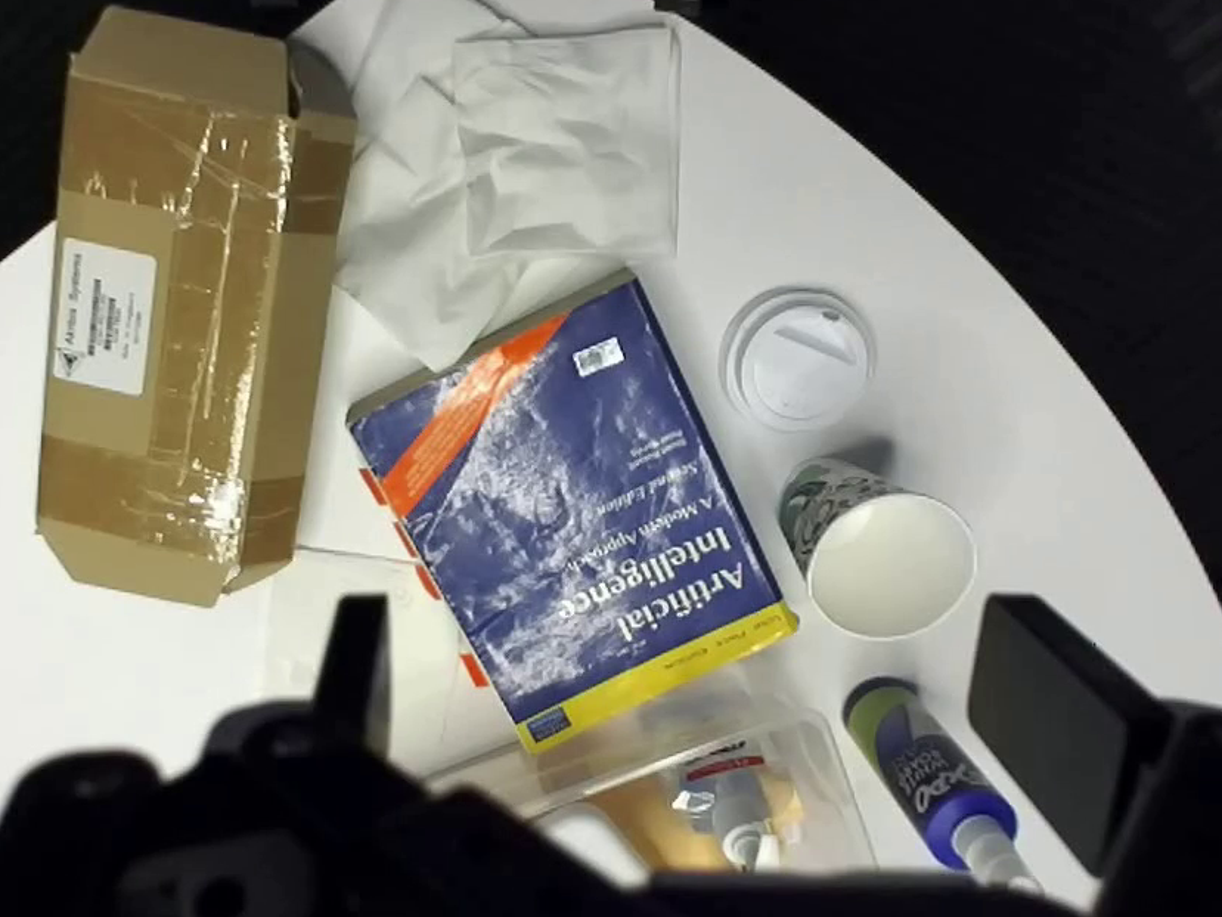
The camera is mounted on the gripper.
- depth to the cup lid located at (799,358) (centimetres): 63.3
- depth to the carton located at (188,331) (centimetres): 57.9
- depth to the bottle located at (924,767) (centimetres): 62.1
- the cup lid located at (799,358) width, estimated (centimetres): 8.6
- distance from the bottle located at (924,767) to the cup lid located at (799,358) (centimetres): 24.6
